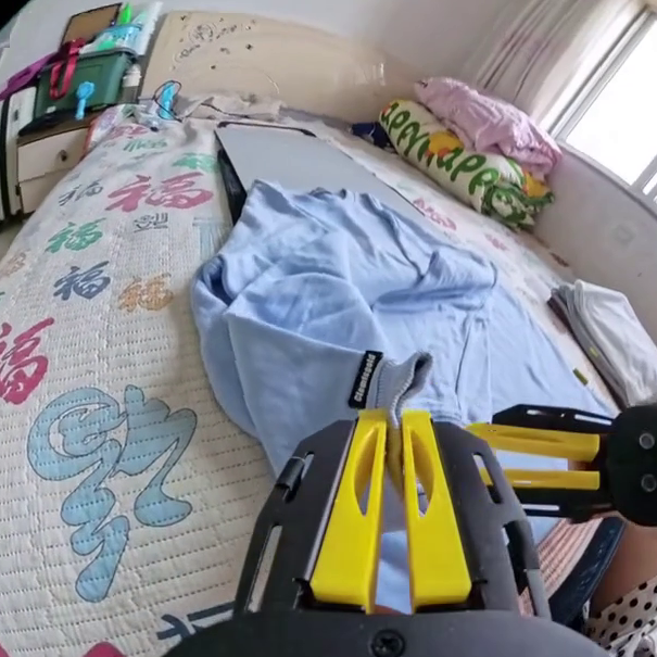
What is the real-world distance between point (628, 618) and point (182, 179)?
2.074 meters

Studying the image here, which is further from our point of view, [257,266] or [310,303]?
[257,266]

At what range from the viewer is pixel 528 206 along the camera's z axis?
2.308 m

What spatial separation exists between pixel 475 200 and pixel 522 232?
0.707m

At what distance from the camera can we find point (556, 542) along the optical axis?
35.7cm

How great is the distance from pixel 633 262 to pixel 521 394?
242.0 cm

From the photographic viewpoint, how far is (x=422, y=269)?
2.859 ft

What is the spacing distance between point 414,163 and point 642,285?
2.257 metres

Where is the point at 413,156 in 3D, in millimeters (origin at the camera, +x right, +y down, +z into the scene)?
(689, -1625, 2588)

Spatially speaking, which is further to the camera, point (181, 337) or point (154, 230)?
point (154, 230)

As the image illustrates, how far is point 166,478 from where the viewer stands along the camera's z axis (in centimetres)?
34.6

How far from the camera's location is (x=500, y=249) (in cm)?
158.3

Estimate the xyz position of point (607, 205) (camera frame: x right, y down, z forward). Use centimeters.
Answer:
(228.7, -127.1, 186.2)

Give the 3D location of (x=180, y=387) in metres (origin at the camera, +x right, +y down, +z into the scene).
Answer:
(-0.238, 0.081, 0.459)

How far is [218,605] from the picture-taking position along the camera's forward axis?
0.241m

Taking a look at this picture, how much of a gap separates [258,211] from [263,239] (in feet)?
0.515

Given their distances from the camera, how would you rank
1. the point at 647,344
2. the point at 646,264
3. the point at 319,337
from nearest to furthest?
the point at 319,337
the point at 647,344
the point at 646,264

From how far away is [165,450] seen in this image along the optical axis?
0.376m

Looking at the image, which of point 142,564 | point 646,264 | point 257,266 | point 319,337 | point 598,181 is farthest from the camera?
point 598,181

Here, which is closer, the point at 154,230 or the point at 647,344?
the point at 154,230

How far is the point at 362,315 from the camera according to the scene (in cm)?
56.6

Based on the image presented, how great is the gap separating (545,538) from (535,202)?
2911mm

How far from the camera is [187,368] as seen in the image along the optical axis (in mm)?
487
